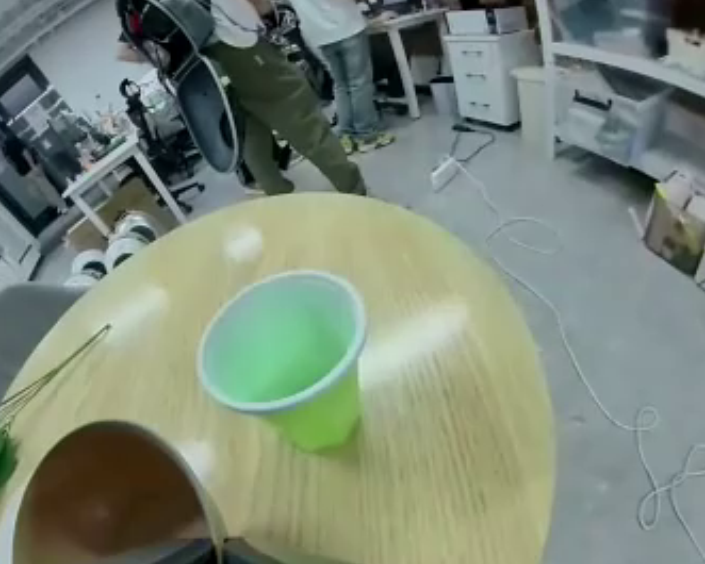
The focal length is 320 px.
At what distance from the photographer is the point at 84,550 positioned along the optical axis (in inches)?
2.85

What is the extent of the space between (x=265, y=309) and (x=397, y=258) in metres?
0.143

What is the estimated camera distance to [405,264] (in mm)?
270

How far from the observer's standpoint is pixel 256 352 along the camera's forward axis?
6.43 inches

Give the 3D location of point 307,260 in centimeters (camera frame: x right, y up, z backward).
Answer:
(-4.0, 2.0, -30.3)

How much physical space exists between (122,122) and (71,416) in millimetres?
4436

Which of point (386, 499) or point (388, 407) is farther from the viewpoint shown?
point (388, 407)

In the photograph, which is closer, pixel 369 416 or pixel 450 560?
pixel 450 560

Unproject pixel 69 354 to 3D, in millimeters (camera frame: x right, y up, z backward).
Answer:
(-350, -73, -292)

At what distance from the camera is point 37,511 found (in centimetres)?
6.6

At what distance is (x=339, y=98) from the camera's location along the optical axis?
226.9cm

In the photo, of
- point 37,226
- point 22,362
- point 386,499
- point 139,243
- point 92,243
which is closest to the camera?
point 386,499

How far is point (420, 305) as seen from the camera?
0.773 feet

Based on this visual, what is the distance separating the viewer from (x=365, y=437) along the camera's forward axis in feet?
0.556

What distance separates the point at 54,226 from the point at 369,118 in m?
5.121

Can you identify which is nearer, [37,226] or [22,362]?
[22,362]

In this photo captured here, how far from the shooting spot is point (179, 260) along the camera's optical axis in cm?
37.3

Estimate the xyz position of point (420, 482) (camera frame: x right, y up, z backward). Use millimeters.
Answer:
(41, -95, -148)

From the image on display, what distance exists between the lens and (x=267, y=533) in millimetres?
131

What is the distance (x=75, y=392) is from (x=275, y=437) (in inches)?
9.88

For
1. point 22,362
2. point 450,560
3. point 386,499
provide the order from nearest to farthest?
point 450,560 → point 386,499 → point 22,362

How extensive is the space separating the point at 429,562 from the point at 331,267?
226 mm

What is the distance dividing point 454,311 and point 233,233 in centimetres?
27.3
